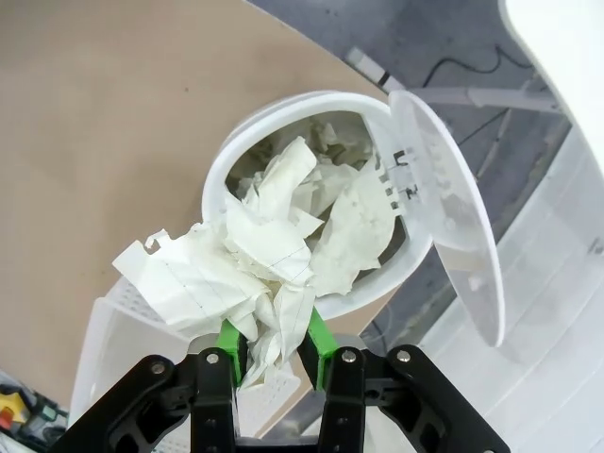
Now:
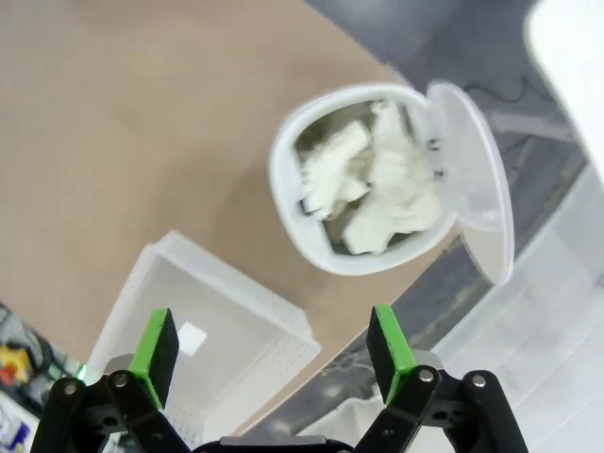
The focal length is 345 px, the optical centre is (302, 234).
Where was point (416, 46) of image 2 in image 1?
[381, 25]
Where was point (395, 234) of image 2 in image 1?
[361, 272]
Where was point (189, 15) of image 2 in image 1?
[109, 33]
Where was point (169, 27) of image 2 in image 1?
[90, 50]
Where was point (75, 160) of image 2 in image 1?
[20, 209]
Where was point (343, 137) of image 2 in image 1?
[286, 161]
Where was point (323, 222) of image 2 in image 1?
hidden
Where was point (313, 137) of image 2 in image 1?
[249, 166]
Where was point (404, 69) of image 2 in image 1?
[371, 50]
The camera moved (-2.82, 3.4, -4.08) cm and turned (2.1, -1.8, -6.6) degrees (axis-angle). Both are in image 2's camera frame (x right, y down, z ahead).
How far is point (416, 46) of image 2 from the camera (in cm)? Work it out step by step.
In image 1: (381, 25)
Lens distortion: too large to triangulate
Estimated depth ≈ 110.7 cm
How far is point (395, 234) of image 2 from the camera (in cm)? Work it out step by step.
In image 1: (361, 272)
Lens distortion: small
Without the rotation = (361, 272) rotated by (-2.1, 1.8, 6.6) degrees = (367, 292)
Parallax in y = 292 − 234 = 58 px
Pixels from centre = 292 − 234 = 58 px
Depth = (focal length × move down − pixels from centre × move ahead) / parallax = (345 × 3.4 − 58 × (-4.08)) / 58 = (1173 − (-236.64)) / 58 = 1409.64 / 58 = 24.3 cm
